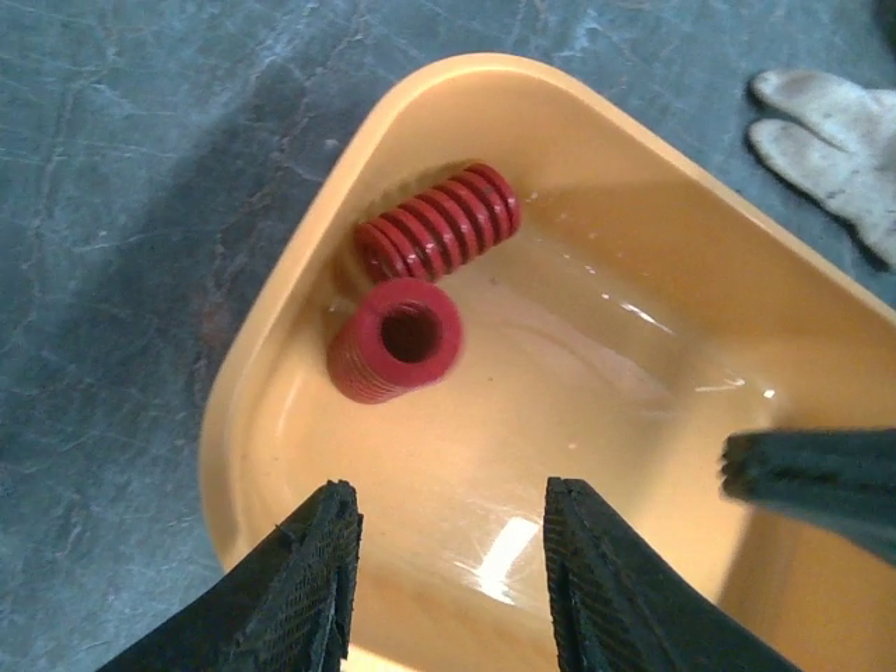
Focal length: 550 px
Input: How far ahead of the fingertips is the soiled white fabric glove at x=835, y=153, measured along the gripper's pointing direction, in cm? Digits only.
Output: 22.0
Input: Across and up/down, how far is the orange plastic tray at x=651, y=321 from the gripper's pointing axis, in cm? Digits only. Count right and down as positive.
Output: (8.1, 2.1)
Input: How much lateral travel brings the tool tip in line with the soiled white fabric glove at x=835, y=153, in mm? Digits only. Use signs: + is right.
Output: 190
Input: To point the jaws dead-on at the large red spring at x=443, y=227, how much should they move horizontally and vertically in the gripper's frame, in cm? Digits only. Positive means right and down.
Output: (-0.6, -2.9)
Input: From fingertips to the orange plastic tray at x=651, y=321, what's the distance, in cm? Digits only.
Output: 16.7
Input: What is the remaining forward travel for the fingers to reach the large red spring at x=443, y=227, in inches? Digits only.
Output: 4.0
